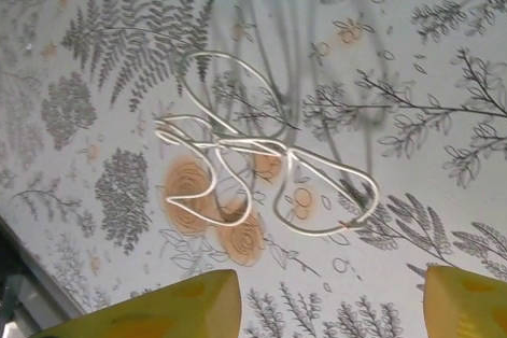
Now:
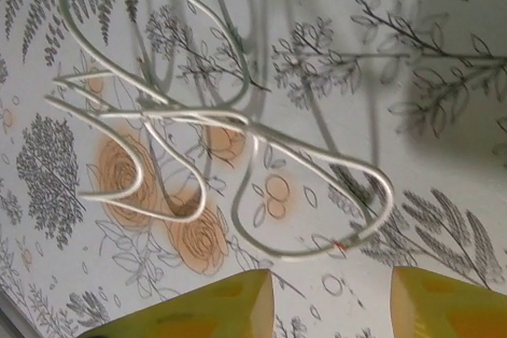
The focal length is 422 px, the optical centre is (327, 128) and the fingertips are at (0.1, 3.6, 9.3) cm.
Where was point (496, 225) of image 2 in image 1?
[446, 215]
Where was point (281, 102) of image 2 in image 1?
[307, 137]
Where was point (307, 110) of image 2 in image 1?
[325, 142]
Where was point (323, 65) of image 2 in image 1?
[336, 112]
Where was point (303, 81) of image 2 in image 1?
[322, 123]
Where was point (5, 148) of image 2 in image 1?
[87, 175]
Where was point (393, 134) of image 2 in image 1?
[381, 157]
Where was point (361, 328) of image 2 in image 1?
[359, 296]
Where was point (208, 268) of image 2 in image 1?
[248, 261]
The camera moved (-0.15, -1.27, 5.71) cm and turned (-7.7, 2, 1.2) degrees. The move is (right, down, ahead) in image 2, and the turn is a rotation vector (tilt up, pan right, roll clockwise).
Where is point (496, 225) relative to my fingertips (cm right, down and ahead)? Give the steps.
In image 1: (446, 215)
Lens distortion: small
With the camera's turn undone = (446, 215) rotated by (7.7, -2, -1.2) degrees = (429, 154)
Shift in y = 154 - 225 = -71 px
Pixels from centre = 154 - 128 = 26 px
Depth = (focal length * move down - pixels from centre * move ahead) / shift = (422 * (-1.27) - 26 * 5.71) / (-71) = (-535.94 - 148.46) / (-71) = -684.4 / (-71) = 9.6 cm
Right of the camera = (x - centre x) * depth / focal length = (496 - 327) * 9.6 / 422 = 3.8 cm
Down from the camera = (y - centre y) * depth / focal length = (225 - 128) * 9.6 / 422 = 2.2 cm
From the fingertips = (right, down, depth) - fingertips = (3.8, 2.2, 9.6) - (0.1, 3.6, 9.3) = (3.7, -1.4, 0.3) cm
If I closed now, would that point be between the fingertips? maybe
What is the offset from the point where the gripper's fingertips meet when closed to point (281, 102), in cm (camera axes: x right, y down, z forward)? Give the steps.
In image 1: (307, 137)
Lens distortion: small
With the camera's turn undone = (307, 137) rotated by (7.7, -2, -1.2) degrees = (292, 81)
Shift in y = 81 - 102 = -21 px
Pixels from centre = 81 - 128 = -47 px
Depth = (focal length * move down - pixels from centre * move ahead) / shift = (422 * (-1.27) - (-47) * 5.71) / (-21) = (-535.94 - (-268.37)) / (-21) = -267.57 / (-21) = 12.7 cm
Right of the camera = (x - centre x) * depth / focal length = (281 - 327) * 12.7 / 422 = -1.4 cm
Down from the camera = (y - centre y) * depth / focal length = (102 - 128) * 12.7 / 422 = -0.8 cm
From the fingertips = (right, down, depth) - fingertips = (-1.4, -0.8, 12.7) - (0.1, 3.6, 9.3) = (-1.5, -4.4, 3.4) cm
If I closed now, would that point be between the fingertips? no
